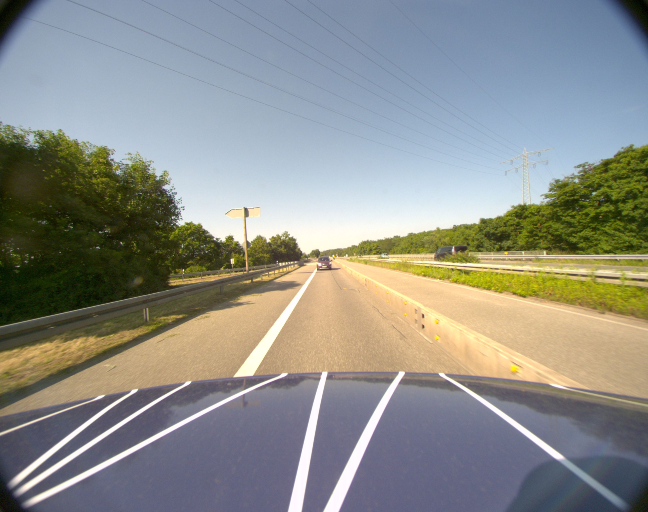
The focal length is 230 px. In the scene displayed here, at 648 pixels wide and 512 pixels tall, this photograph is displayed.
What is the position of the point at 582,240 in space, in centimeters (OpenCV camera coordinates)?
(2485, -172, 2197)

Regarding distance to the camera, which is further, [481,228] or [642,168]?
[481,228]

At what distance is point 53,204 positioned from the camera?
333 inches

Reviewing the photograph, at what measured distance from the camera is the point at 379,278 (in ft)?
49.8

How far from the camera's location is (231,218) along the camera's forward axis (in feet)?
60.7

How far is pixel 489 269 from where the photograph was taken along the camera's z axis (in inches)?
395

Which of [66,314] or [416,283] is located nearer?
[66,314]

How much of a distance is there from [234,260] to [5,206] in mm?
30433

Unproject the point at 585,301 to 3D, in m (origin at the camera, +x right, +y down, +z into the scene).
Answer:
(7.17, 1.20, 6.28)

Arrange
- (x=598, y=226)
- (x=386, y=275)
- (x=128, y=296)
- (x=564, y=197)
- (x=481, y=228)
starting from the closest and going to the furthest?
1. (x=128, y=296)
2. (x=386, y=275)
3. (x=598, y=226)
4. (x=564, y=197)
5. (x=481, y=228)

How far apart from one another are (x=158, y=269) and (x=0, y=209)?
331 inches

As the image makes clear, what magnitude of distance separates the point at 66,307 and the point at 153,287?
13.2 ft

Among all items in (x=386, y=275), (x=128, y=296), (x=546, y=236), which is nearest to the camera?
(x=128, y=296)

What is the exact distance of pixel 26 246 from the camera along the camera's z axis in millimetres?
7530

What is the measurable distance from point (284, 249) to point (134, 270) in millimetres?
48640

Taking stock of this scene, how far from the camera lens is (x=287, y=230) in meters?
60.9

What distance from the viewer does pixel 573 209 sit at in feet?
77.5

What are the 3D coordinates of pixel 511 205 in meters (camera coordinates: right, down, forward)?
(27.01, -7.70, 33.04)

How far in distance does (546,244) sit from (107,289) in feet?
137

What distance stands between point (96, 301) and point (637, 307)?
1586 cm

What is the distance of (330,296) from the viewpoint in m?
9.38

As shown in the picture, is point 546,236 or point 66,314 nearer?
point 66,314

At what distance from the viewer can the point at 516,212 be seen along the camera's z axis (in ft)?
109
